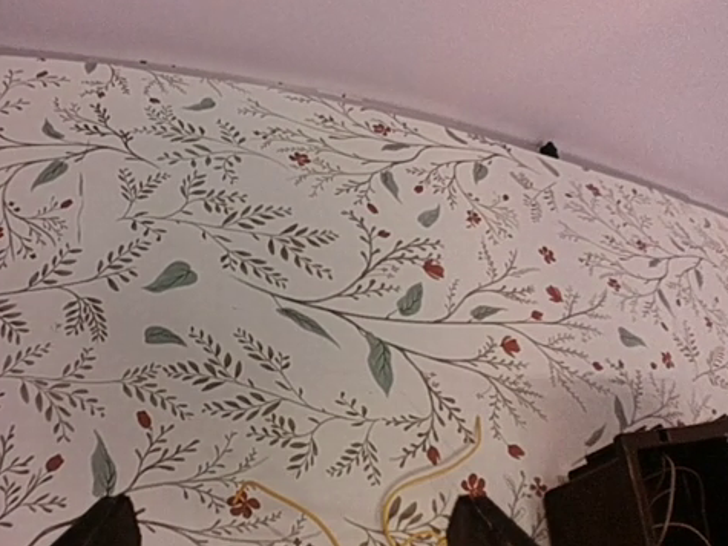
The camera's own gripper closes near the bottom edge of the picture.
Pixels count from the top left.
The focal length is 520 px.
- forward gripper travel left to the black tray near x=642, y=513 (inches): 2.2
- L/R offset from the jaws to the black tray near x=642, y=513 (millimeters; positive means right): +161
